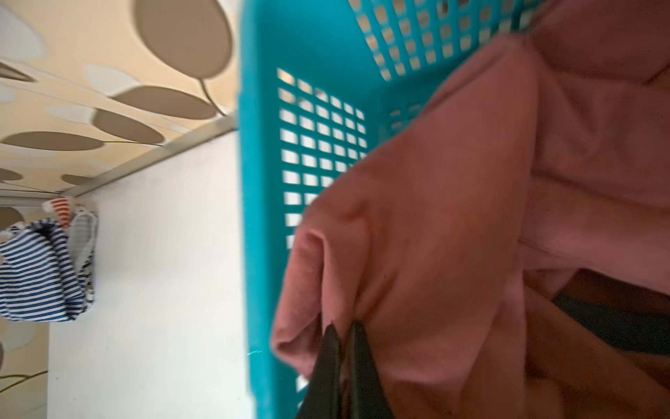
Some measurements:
Work out how much farther the surface at x=170, y=237 lies from the camera than the turquoise basket at x=261, y=145 does. I need it in centimetres. Answer in JSON.
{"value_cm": 22.0}
In this image, is the surface at x=187, y=55 over 30 cm away from the camera? Answer in JSON.
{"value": false}
Tell me the distance from the viewpoint to the surface at x=211, y=171. I need it in centimetres. Answer in JSON.
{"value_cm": 29.5}
What's the camera depth reading for the surface at x=589, y=296, in centimetres? Answer in JSON.
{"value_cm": 13.0}
The turquoise basket at x=261, y=145 to the surface at x=205, y=177, how far, in centimetres? Answer in JSON.
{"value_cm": 23.4}
Find the distance between the surface at x=349, y=27 and the camera. I need it in centimetres. Answer in JSON.
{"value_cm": 13.7}
What's the range from the camera to the surface at x=205, y=177, in centimetres? Answer in JSON.
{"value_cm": 29.9}
